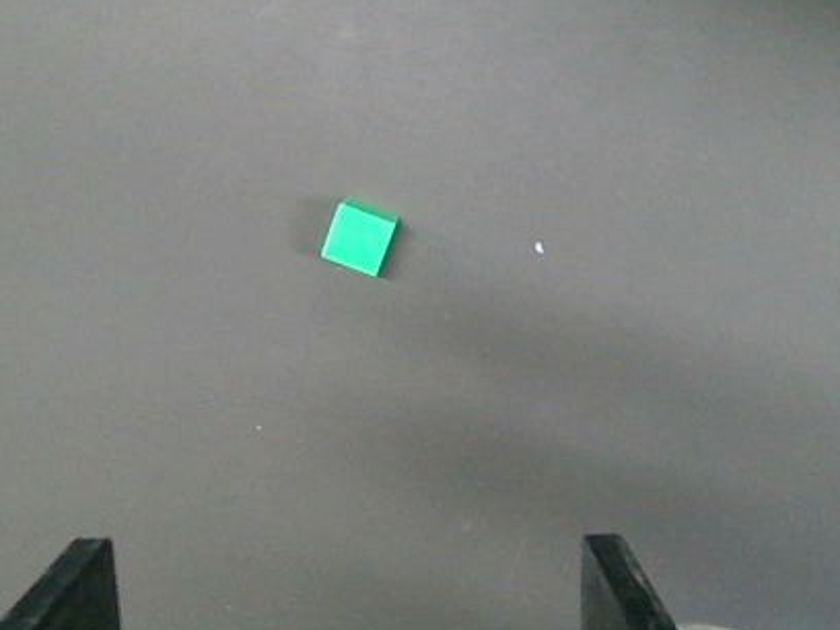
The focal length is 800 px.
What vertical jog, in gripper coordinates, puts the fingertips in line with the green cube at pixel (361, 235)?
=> Up: 6.4 cm.
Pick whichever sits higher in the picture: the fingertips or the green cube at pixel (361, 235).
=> The green cube at pixel (361, 235).
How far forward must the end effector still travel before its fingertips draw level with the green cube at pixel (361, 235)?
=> Roughly 34.4 cm.
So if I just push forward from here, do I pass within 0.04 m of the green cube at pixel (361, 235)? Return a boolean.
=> False
